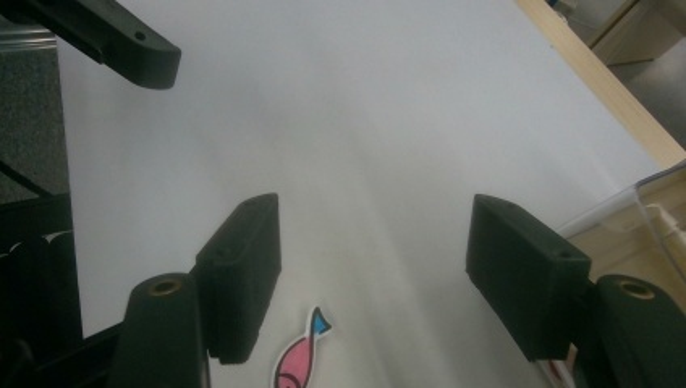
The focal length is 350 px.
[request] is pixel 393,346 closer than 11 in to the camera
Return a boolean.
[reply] true
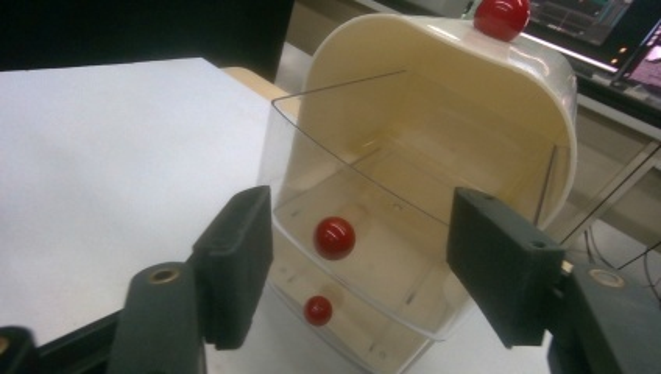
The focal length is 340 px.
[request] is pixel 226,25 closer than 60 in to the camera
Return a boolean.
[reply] true
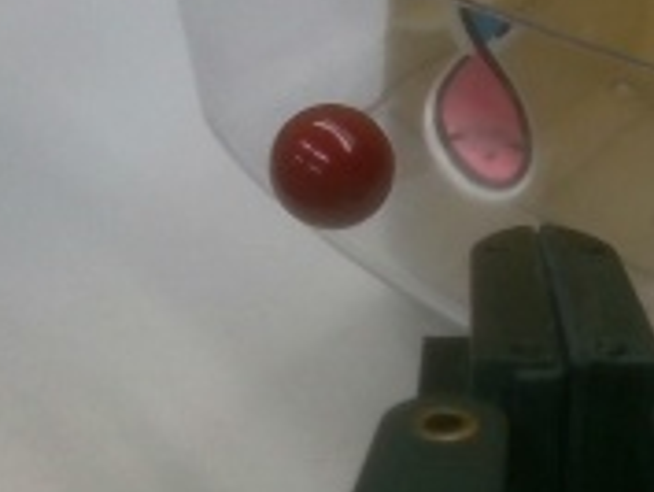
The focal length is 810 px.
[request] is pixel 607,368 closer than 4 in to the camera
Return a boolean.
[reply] true
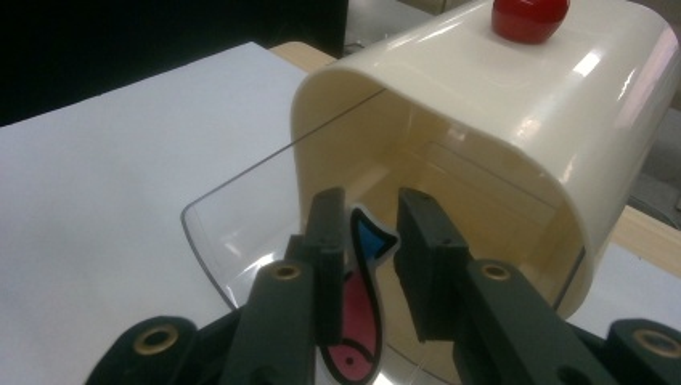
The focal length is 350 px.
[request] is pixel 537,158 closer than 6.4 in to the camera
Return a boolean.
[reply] true
